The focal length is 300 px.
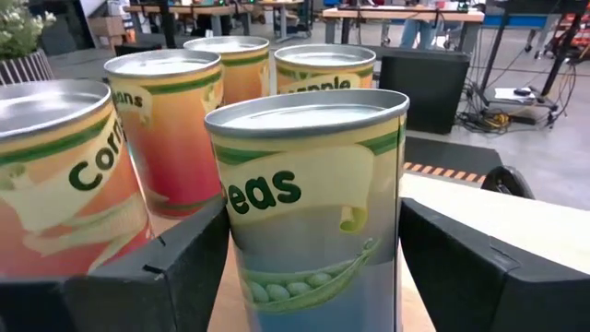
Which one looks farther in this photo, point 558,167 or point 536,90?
point 536,90

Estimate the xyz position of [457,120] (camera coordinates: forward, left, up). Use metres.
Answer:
(2.726, -1.479, 0.408)

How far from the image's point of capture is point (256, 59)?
0.24 m

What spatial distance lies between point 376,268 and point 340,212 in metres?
0.02

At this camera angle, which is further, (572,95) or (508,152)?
(572,95)

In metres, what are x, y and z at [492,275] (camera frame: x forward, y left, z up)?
(0.064, -0.042, -0.023)

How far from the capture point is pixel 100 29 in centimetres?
390.7

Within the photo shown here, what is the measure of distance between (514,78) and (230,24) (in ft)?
10.15

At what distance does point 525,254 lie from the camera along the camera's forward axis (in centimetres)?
6.7

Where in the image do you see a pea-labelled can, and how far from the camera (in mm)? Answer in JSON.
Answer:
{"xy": [309, 212], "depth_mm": 84}

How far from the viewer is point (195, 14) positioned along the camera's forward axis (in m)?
3.01

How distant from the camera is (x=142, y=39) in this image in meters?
3.15

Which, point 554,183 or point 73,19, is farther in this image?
point 73,19

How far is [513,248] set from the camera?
0.07 m

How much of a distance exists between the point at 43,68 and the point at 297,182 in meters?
0.44

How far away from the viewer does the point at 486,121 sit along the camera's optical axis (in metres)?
2.63

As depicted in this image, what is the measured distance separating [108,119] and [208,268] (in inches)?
3.35

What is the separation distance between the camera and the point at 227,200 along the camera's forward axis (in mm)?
96

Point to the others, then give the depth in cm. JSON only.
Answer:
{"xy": [171, 130], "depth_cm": 18.3}
